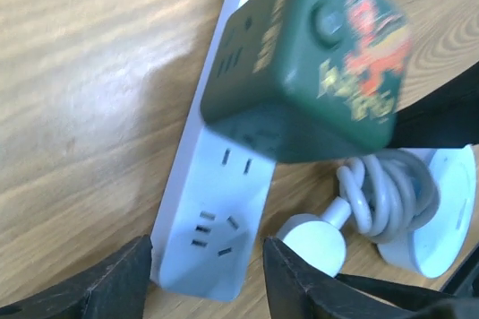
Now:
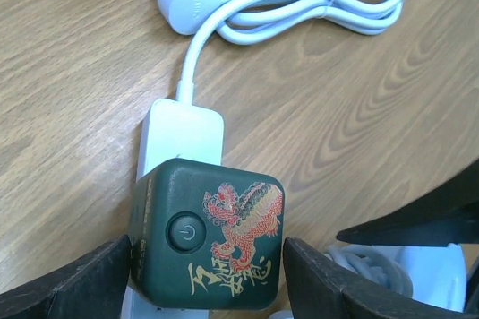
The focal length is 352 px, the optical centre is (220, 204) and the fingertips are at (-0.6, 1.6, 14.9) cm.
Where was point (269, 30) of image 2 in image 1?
out of view
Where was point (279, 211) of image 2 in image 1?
[406, 54]
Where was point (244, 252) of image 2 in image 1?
[372, 77]
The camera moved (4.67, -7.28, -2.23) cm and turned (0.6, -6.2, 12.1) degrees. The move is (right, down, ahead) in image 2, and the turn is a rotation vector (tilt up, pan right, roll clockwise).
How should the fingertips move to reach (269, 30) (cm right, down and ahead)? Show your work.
In image 1: out of view, so can't triangulate
Depth by eye ≈ 24.1 cm
Right of the camera ≈ 3.4 cm
Down from the camera ≈ -12.1 cm
Offset = (right, down, depth) − fingertips = (3.4, -12.1, 24.1) − (-0.6, 1.6, 14.9) = (4.0, -13.7, 9.2) cm
Would closing now pinch that exact spot? no
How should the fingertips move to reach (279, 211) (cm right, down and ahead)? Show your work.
In image 1: (406, 54)
Lens distortion: small
Without the rotation = (406, 54) rotated by (-0.6, 6.2, -12.1) degrees = (418, 8)
Parallax in y = 8 − 211 = -203 px
Pixels from centre = 8 − 204 = -196 px
Depth = (focal length × move down − pixels from centre × move ahead) / parallax = (352 × (-7.28) − (-196) × (-2.23)) / (-203) = (-2562.56 − 437.08) / (-203) = -2999.64 / (-203) = 14.8 cm
Right of the camera = (x − centre x) × depth / focal length = (279 − 220) × 14.8 / 352 = 2.5 cm
Down from the camera = (y − centre y) × depth / focal length = (211 − 204) × 14.8 / 352 = 0.3 cm
Offset = (right, down, depth) − fingertips = (2.5, 0.3, 14.8) − (-0.6, 1.6, 14.9) = (3.1, -1.3, -0.1) cm
Would closing now pinch that exact spot? maybe
